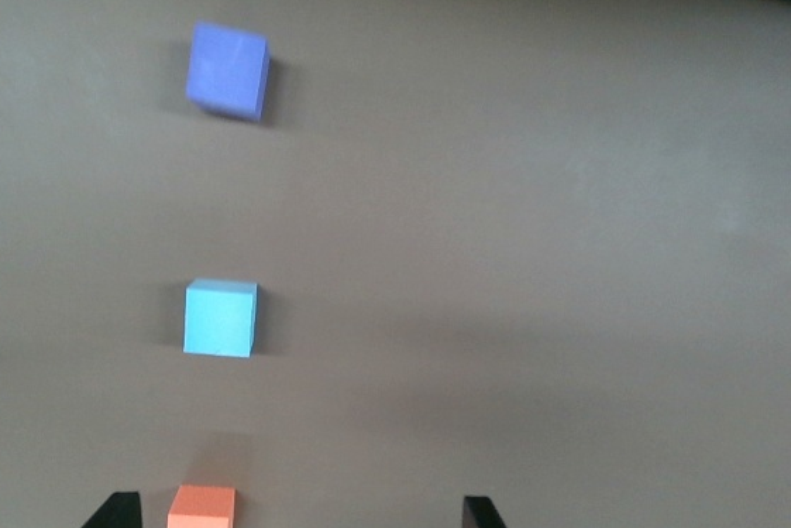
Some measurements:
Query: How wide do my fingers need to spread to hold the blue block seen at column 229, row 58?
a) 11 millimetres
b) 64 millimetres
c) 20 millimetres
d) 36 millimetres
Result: b) 64 millimetres
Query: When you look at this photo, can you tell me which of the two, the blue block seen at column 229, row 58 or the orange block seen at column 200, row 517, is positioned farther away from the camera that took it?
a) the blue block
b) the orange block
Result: b) the orange block
